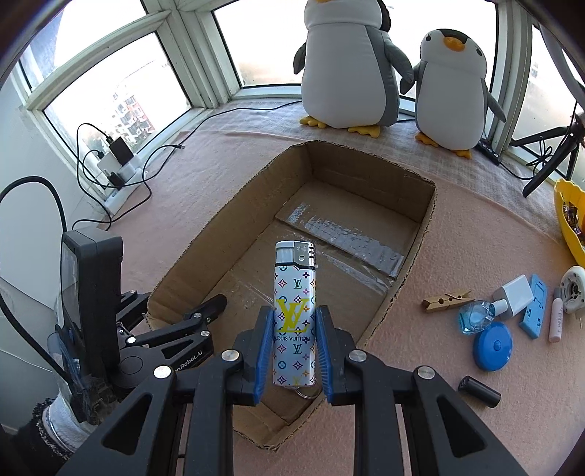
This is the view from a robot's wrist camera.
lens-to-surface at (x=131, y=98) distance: 35.8 cm
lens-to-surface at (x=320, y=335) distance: 9.8 cm
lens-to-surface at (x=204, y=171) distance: 36.3 cm
